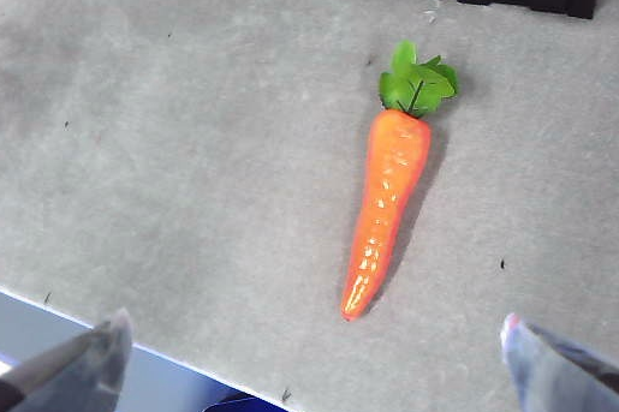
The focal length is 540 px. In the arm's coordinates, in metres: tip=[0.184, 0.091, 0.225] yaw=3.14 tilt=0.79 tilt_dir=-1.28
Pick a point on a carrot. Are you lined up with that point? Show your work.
Carrot: pixel (388, 207)
Where the gripper would land if lowered straight down: (418, 397)
Gap right in the picture ~ -0.009 m
Gap up in the picture ~ 0.115 m
Picture right, in the arm's axes = (cos(yaw), sin(yaw)) = (cos(3.14), sin(3.14)) = (-1.000, 0.002)
Picture up, in the arm's axes = (-sin(yaw), cos(yaw)) = (-0.002, -1.000)
Move = gap right * picture right + gap up * picture up = -0.009 * (-1.000, 0.002) + 0.115 * (-0.002, -1.000) = (0.009, -0.115) m
Target = tip + move = (0.184, 0.091) + (0.009, -0.115) = (0.193, -0.024) m
Distance to move = sqrt(0.009**2 + (-0.115)**2) = 0.115 m
Lined up (within 0.02 m)? 0.115 >= 0.02, so no
